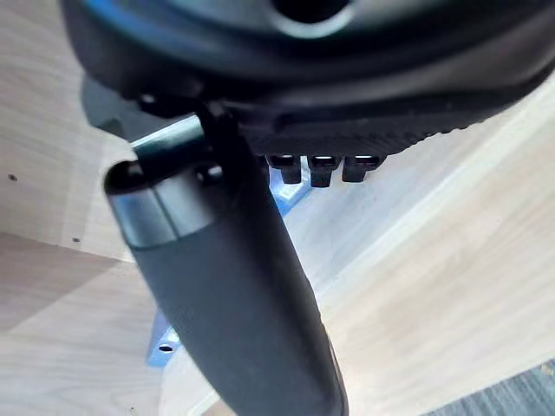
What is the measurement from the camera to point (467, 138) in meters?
0.14

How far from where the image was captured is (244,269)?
0.06 meters

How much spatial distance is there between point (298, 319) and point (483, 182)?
122 millimetres

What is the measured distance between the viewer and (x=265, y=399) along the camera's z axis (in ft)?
0.26

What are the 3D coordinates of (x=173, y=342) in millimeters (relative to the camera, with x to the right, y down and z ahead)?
(-185, 221, 437)

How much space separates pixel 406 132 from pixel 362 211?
0.13m

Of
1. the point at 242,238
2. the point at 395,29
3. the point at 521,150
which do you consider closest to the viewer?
the point at 395,29

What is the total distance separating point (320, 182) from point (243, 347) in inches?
3.75

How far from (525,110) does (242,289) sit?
0.480 feet

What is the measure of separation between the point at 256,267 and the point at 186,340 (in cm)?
2.9

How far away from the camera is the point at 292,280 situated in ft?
0.24

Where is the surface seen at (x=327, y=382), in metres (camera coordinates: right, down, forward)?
(0.014, 0.056, 0.086)

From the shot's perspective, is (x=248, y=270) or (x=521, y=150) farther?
(x=521, y=150)

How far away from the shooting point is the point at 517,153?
0.398ft

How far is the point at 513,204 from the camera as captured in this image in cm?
16.9

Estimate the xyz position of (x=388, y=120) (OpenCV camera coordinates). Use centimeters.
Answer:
(2.3, -2.0, 5.8)

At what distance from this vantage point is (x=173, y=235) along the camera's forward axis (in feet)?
0.18

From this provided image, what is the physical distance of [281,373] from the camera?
0.07 meters

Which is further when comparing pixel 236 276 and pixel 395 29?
pixel 236 276

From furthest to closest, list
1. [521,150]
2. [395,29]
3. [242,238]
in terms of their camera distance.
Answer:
[521,150] → [242,238] → [395,29]

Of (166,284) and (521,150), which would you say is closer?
(166,284)

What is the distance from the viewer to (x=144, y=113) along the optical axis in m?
0.05

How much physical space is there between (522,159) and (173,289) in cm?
18.7
